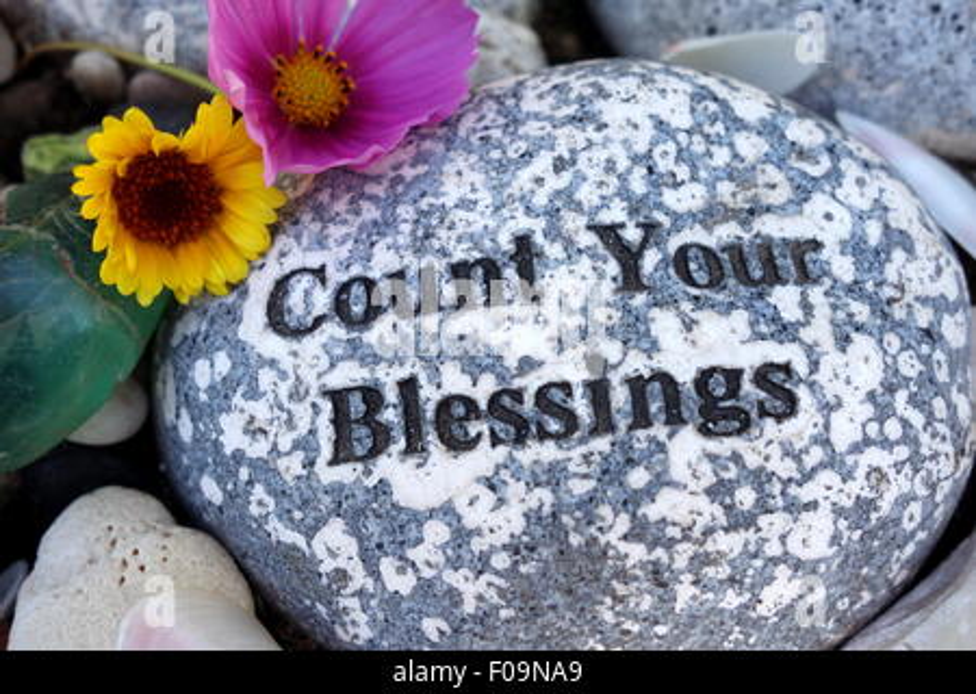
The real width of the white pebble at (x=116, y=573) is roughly 5 centimeters.
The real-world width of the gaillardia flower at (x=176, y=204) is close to 5 centimeters.
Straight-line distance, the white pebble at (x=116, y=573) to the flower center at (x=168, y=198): 9 centimeters.
